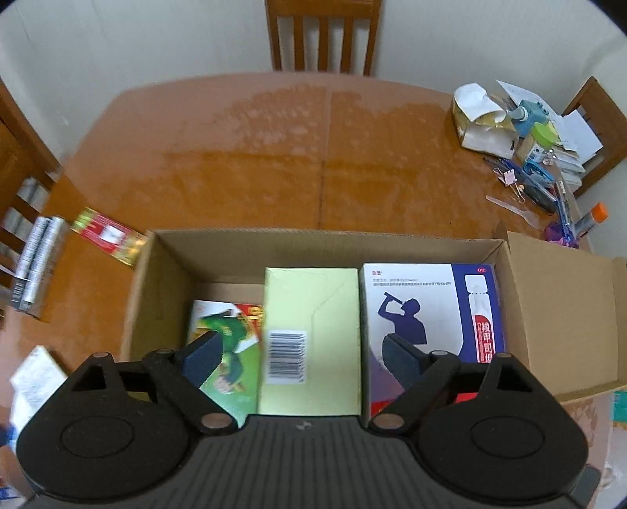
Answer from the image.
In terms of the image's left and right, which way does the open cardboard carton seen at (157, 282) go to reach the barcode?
right
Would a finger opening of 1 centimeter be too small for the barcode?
Yes.
